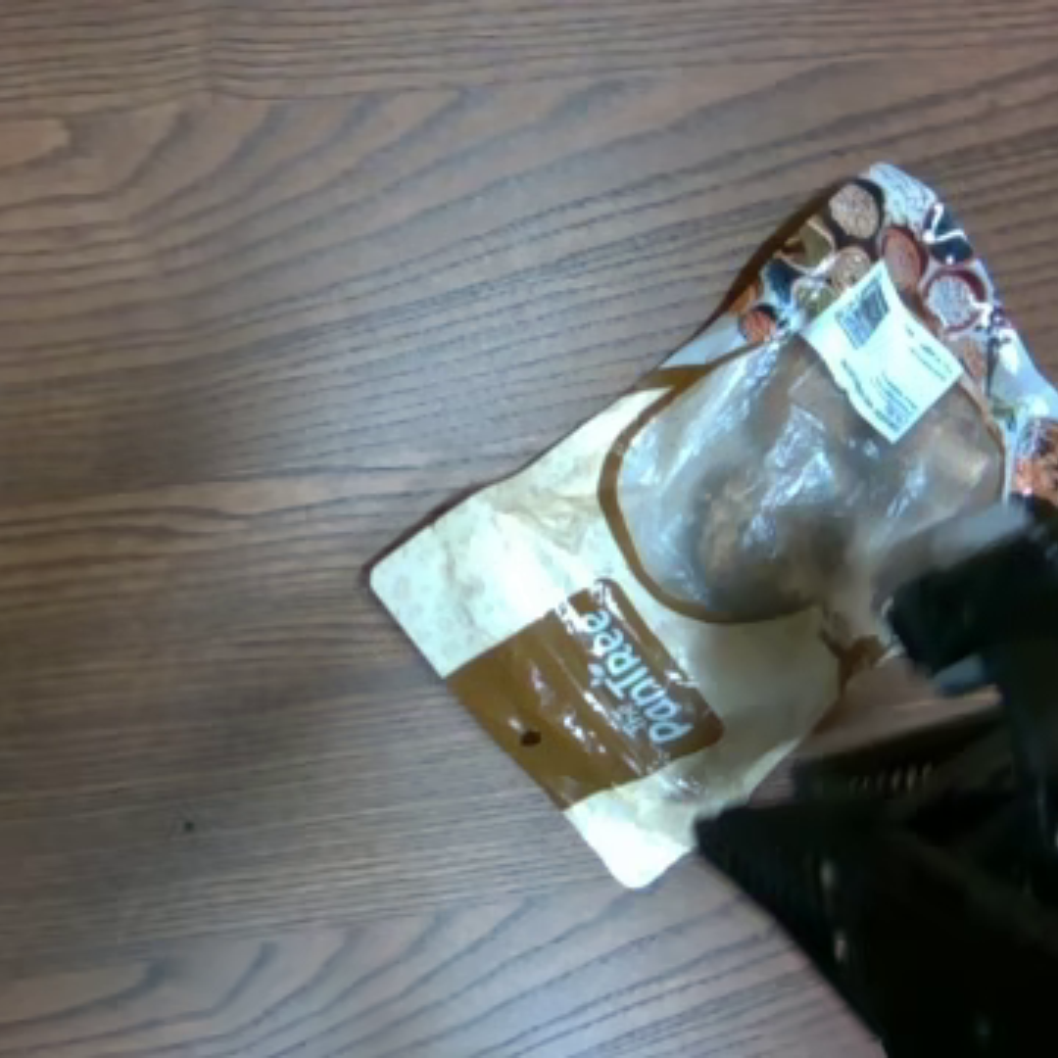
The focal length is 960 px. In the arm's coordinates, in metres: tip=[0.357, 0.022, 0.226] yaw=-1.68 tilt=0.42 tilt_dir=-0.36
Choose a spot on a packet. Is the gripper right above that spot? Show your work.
Packet: at (639, 592)
Where the gripper would land: (325, 594)
Gap right in the picture ~ 0.104 m
Gap up in the picture ~ 0.003 m
Picture right, in the arm's axes = (cos(yaw), sin(yaw)) = (cos(-1.68), sin(-1.68)) = (-0.109, -0.994)
Picture up, in the arm's axes = (-sin(yaw), cos(yaw)) = (0.994, -0.109)
Move = gap right * picture right + gap up * picture up = 0.104 * (-0.109, -0.994) + 0.003 * (0.994, -0.109) = (-0.008, -0.104) m
New position = tip + move = (0.357, 0.022) + (-0.008, -0.104) = (0.349, -0.082) m
Distance to move = sqrt((-0.008)**2 + (-0.104)**2) = 0.104 m
Lined up (within 0.02 m)? 0.104 >= 0.02, so no
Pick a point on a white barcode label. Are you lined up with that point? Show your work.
White barcode label: at (891, 365)
Where the gripper would land: (325, 594)
Gap right in the picture ~ 0.190 m
Gap up in the picture ~ 0.081 m
Picture right, in the arm's axes = (cos(yaw), sin(yaw)) = (cos(-1.68), sin(-1.68)) = (-0.109, -0.994)
Picture up, in the arm's axes = (-sin(yaw), cos(yaw)) = (0.994, -0.109)
Move = gap right * picture right + gap up * picture up = 0.190 * (-0.109, -0.994) + 0.081 * (0.994, -0.109) = (0.060, -0.198) m
New position = tip + move = (0.357, 0.022) + (0.060, -0.198) = (0.417, -0.176) m
Distance to move = sqrt(0.060**2 + (-0.198)**2) = 0.207 m
Lined up (within 0.02 m)? 0.207 >= 0.02, so no
